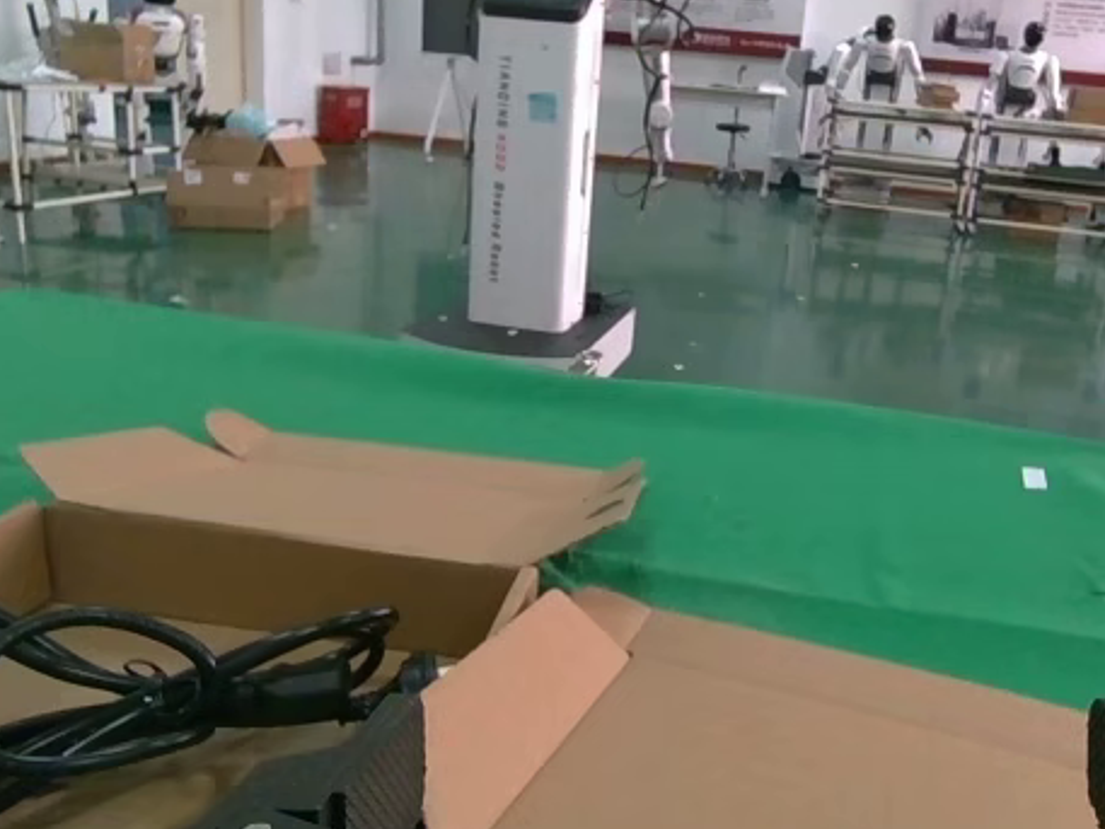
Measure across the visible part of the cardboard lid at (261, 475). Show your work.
Actual span ≈ 32.7 cm
Edge pixels: (30, 446), (618, 522)
Span in the image = √((618 − 30)² + (522 − 446)²) = 593 px
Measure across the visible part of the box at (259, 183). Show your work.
Actual span ≈ 71.9 cm
Edge pixels: (170, 180), (313, 185)
Span in the image = √((313 − 170)² + (185 − 180)²) = 143 px
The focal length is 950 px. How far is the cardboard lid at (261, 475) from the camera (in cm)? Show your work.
Depth = focal length × actual span ÷ span in the image = 950 × 32.7 ÷ 593 = 52.4 cm
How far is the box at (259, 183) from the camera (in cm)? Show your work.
Depth = focal length × actual span ÷ span in the image = 950 × 71.9 ÷ 143 = 477.7 cm
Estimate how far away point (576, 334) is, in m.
2.666
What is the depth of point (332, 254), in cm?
436.3
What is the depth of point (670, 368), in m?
3.260
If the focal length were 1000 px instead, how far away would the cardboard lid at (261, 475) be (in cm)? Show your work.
Depth = focal length × actual span ÷ span in the image = 1000 × 32.7 ÷ 593 = 55.1 cm
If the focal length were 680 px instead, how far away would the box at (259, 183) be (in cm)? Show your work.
Depth = focal length × actual span ÷ span in the image = 680 × 71.9 ÷ 143 = 341.9 cm
